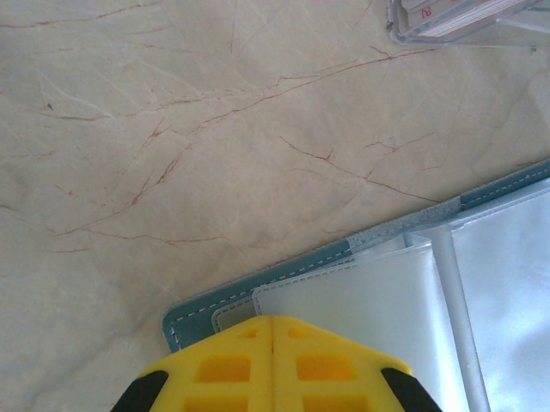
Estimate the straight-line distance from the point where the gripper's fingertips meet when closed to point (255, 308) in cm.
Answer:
0.9

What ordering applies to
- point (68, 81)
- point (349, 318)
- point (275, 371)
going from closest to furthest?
point (275, 371), point (68, 81), point (349, 318)

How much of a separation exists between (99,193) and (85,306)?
29 mm

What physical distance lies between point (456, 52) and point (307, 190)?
0.073 m

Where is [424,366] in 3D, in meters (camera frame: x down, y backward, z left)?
(0.053, -0.110, -0.051)

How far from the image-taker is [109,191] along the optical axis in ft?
0.283

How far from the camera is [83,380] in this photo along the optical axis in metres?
0.086

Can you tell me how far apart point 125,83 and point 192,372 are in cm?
7.1

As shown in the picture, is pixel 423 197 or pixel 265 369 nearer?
pixel 265 369

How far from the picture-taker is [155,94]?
0.290ft

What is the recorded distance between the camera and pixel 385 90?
0.352ft

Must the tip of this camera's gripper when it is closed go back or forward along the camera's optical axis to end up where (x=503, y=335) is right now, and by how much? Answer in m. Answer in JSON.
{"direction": "forward", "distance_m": 0.023}

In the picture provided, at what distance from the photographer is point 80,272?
85mm

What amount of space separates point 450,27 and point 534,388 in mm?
128

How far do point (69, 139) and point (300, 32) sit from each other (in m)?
0.070

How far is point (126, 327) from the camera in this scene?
89mm

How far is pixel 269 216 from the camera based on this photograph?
0.098 metres

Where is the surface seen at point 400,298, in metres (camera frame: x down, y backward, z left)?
(0.029, -0.107, -0.041)

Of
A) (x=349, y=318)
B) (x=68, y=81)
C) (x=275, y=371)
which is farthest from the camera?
(x=349, y=318)

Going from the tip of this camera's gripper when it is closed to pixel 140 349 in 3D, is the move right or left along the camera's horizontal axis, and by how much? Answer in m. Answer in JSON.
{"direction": "left", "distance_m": 0.036}

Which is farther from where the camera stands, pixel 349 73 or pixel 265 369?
pixel 349 73

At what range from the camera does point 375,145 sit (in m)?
0.107

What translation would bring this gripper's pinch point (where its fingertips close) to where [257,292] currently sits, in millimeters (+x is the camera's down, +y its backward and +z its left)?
(-11, -4, 4)

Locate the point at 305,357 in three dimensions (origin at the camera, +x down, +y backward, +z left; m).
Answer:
(0.031, -0.069, -0.007)

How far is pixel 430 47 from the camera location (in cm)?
11.2

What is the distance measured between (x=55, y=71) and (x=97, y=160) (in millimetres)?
23
